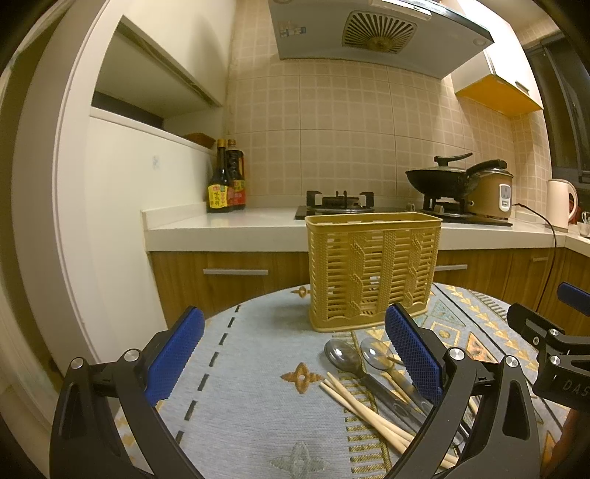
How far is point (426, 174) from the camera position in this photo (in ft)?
2.124

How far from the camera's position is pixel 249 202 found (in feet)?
3.283

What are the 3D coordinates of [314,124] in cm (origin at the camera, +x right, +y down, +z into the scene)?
(8.8, -53.7, 91.4)

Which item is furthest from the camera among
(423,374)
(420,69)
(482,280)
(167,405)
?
(420,69)

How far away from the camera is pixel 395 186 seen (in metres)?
0.960

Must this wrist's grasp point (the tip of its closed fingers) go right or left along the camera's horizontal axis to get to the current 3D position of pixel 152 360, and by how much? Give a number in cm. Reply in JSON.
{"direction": "left", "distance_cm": 5.1}

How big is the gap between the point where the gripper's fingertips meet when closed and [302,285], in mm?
292

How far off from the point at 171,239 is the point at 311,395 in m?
0.414

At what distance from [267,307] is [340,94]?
989 millimetres

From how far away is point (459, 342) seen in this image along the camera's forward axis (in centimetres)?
21.5

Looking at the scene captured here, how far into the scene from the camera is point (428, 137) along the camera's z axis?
89.3cm

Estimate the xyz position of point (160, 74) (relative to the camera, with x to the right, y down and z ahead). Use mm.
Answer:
(-434, -553, 481)

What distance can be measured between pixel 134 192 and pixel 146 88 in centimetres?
51.6

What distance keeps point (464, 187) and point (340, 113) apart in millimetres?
625

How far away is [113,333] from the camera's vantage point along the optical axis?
30.6 centimetres

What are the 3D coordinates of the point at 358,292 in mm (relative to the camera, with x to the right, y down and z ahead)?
(79, 59, 270)

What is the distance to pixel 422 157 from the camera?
3.013 ft

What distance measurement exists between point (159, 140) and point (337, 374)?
0.621 m

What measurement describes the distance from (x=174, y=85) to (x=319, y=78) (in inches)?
25.61

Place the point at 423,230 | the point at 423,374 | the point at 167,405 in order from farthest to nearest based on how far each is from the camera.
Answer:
1. the point at 423,230
2. the point at 167,405
3. the point at 423,374

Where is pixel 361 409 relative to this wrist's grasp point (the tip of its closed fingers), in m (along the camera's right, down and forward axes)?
(0.060, 0.112, 0.025)

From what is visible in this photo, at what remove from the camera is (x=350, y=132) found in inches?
36.01

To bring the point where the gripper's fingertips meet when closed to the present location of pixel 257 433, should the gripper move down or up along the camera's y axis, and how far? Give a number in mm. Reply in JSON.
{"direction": "down", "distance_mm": 123}

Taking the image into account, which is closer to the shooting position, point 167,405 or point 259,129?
point 167,405

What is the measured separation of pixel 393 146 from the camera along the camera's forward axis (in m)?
0.918

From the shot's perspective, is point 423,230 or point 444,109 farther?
point 444,109

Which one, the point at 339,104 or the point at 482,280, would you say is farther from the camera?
the point at 339,104
